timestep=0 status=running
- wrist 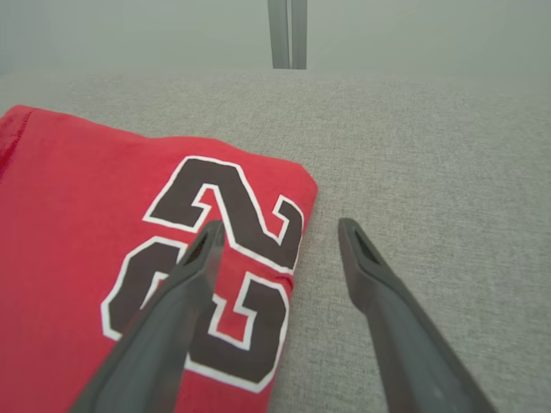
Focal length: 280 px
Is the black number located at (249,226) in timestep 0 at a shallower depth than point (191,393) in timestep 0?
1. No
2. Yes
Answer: 1
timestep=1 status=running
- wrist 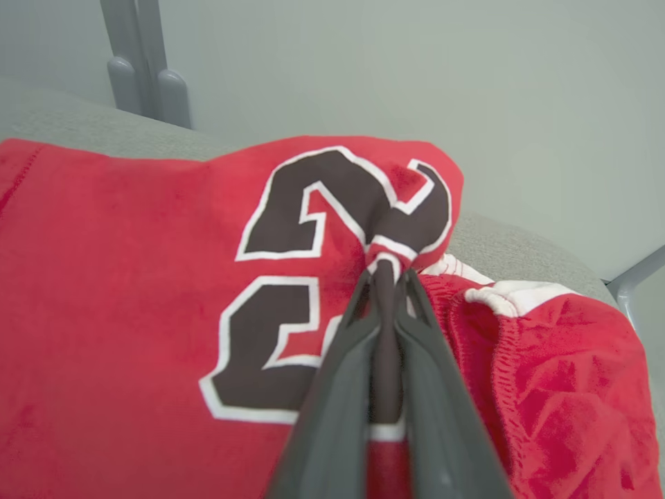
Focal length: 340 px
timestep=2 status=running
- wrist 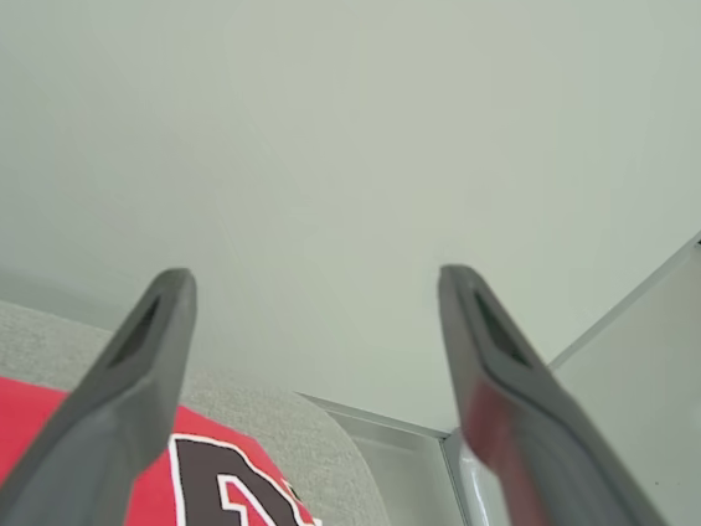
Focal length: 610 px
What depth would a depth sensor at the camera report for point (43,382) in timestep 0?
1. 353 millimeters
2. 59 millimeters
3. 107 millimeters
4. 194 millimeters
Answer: 3
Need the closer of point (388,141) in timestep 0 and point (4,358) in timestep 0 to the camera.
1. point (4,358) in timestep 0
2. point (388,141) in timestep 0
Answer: 1
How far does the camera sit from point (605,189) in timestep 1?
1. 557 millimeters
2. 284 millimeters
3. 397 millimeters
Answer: 1
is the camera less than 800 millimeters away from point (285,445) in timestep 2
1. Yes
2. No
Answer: 1
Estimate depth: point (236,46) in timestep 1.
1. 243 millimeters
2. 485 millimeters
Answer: 2
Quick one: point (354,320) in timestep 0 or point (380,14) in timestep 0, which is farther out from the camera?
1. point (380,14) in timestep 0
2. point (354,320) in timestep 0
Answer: 1
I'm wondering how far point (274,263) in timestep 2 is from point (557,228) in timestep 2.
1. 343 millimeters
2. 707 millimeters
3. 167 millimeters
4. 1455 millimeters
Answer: 1
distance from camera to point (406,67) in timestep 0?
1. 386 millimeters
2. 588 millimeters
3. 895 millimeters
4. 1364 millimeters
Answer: 2
